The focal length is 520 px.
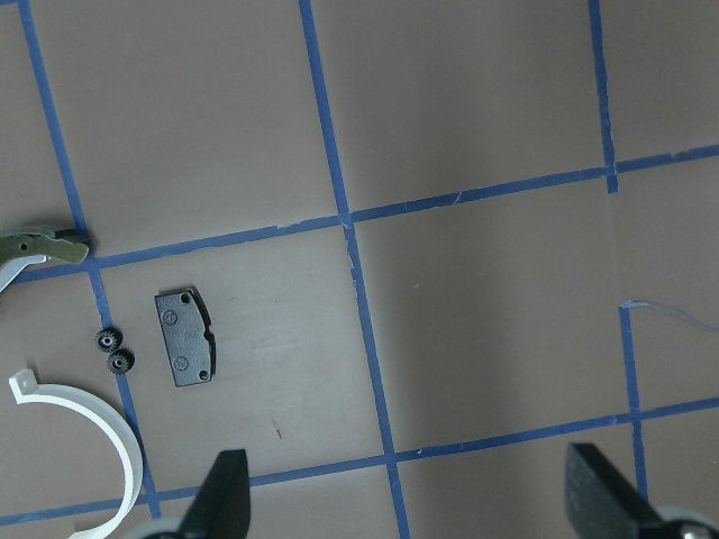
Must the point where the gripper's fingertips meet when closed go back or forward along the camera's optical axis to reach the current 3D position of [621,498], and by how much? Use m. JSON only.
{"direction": "back", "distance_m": 0.046}

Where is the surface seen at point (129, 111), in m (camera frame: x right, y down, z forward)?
(-0.207, -0.142, 0.462)

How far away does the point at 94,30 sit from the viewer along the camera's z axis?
45.1cm

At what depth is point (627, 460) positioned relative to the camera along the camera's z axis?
513 millimetres

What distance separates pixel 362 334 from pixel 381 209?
0.119m

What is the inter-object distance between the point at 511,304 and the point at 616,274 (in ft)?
0.329

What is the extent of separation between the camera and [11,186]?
472 millimetres

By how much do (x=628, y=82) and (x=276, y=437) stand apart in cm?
46.1

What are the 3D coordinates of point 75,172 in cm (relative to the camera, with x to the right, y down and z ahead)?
(-25.9, -9.0, 47.0)

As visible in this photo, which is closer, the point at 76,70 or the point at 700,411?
the point at 76,70

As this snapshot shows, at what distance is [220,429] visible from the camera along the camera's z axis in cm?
50.9

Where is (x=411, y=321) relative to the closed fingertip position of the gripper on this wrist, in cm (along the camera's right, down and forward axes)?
(3.4, -1.0, 33.2)

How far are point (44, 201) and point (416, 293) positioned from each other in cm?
35.1

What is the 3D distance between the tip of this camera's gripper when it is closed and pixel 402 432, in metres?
0.364

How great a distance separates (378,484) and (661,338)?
30.7 centimetres

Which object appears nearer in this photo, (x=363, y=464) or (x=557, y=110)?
(x=557, y=110)

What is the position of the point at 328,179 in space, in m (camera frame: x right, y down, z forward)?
(-0.031, -0.084, 0.471)

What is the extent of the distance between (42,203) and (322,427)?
0.334 meters

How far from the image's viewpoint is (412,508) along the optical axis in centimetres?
52.2

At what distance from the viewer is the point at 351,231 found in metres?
0.479

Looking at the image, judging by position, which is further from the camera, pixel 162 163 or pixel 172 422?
pixel 172 422

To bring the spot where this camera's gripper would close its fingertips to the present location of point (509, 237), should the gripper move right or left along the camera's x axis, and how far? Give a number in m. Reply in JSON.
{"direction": "right", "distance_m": 0.123}

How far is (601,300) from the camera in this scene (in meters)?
0.488

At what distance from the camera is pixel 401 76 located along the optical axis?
0.457 meters

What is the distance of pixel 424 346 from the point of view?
1.627ft
